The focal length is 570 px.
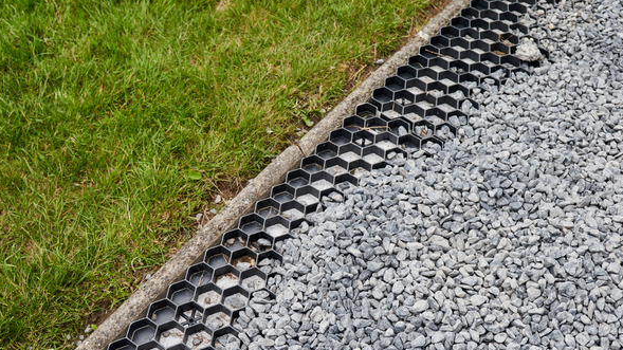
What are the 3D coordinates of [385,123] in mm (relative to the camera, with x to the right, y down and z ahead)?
(436, -308, 3429)

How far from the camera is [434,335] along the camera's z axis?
2.39 m

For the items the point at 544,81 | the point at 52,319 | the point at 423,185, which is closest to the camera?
the point at 52,319

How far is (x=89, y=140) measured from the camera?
317cm

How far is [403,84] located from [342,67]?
0.40 m

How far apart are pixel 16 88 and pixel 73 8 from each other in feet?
2.73

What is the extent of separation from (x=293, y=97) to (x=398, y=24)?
40.8 inches

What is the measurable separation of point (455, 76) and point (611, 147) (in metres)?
1.00

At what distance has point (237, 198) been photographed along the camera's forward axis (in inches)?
118

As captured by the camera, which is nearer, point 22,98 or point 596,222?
point 596,222

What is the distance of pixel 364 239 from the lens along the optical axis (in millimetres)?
2751

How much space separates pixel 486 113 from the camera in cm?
342

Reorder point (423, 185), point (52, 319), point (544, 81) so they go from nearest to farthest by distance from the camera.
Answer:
point (52, 319), point (423, 185), point (544, 81)

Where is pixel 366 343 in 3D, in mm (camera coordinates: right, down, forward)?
(227, 699, 2400)

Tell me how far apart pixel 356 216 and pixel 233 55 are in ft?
4.75

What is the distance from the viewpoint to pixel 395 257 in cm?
268

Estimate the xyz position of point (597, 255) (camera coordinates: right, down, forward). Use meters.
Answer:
(1.28, 0.36, 2.66)

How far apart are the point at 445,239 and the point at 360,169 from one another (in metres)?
0.69

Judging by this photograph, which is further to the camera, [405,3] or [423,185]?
[405,3]

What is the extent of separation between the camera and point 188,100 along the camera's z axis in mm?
3380

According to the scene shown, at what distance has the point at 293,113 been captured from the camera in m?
3.42

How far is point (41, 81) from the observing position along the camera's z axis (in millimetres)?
3424

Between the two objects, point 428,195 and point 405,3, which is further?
point 405,3
